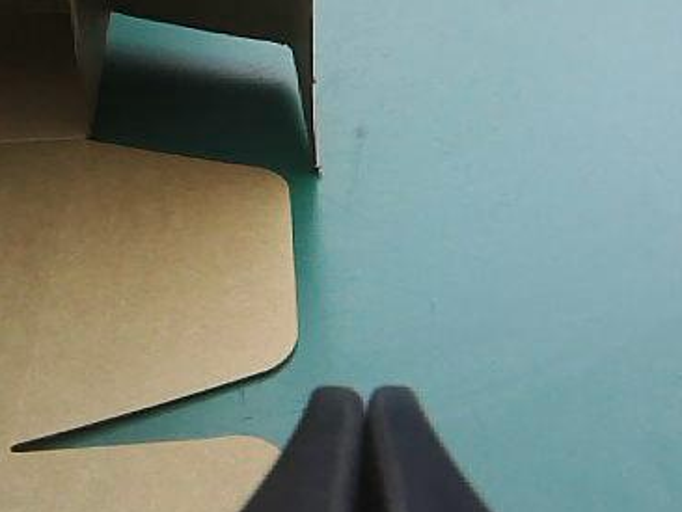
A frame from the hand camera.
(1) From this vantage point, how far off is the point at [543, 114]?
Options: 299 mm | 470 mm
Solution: 470 mm
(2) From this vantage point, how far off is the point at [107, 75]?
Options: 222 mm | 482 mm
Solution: 482 mm
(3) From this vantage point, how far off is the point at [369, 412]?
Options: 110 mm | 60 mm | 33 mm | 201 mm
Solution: 110 mm
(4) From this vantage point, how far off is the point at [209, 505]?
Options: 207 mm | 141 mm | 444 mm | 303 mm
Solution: 303 mm
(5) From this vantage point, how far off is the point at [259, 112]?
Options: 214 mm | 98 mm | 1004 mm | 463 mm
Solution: 463 mm
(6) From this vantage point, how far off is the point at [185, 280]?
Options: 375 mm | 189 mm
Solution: 375 mm
